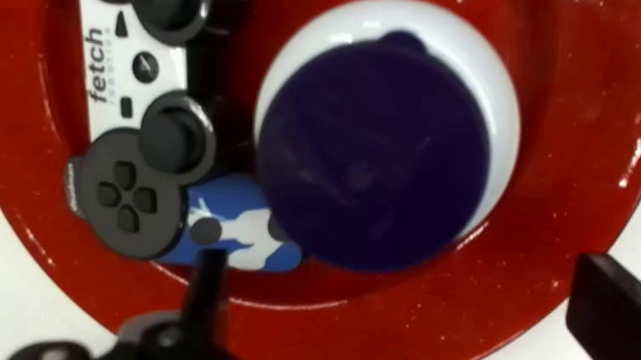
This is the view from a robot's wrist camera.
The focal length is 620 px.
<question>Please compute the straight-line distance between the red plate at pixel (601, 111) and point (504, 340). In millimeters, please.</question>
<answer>Around 91 mm.</answer>
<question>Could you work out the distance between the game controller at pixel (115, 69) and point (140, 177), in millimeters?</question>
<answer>Looks like 39 mm.</answer>
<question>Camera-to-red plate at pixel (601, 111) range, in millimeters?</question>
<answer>About 216 mm.</answer>
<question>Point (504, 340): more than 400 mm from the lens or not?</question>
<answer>no</answer>
